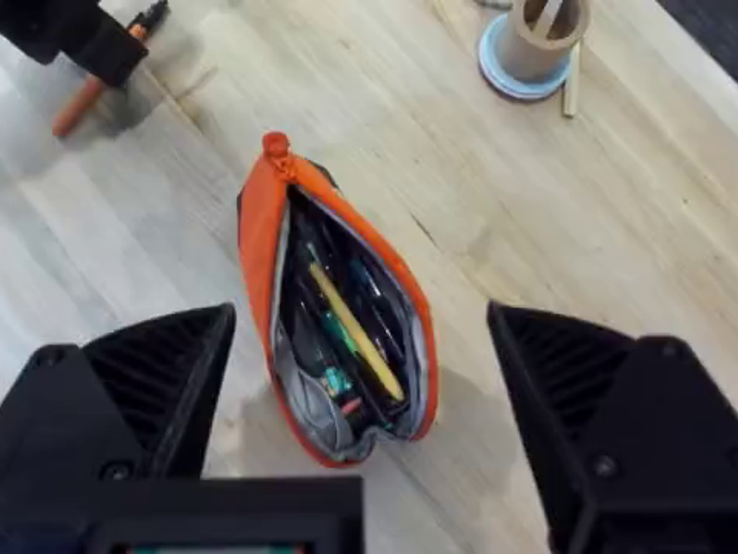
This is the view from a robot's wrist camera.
Question: distance camera pixel (x=192, y=251)
Measure in cm. Return JSON.
Answer: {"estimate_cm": 43.3}

Question: Tell me the distance from the viewpoint to pixel (x=391, y=85). Measure in cm. Return JSON.
Answer: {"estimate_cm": 47.8}

Question: Tell me the distance from the viewpoint to pixel (x=202, y=126). Measure in cm. Return JSON.
Answer: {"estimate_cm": 45.4}

Question: How far away does pixel (x=535, y=508) sit from the point where this was shot, in cm? Return JSON.
Answer: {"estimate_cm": 42.1}

Question: How far back from the lens is pixel (x=525, y=62), in cm? Return JSON.
Answer: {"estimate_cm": 45.1}

Question: Quick sanity check: pixel (x=423, y=427) more than 70 cm out from the camera? Return JSON.
Answer: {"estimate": false}

Question: what depth is pixel (x=329, y=360) at
Measure in cm. Return JSON.
Answer: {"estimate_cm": 39.9}

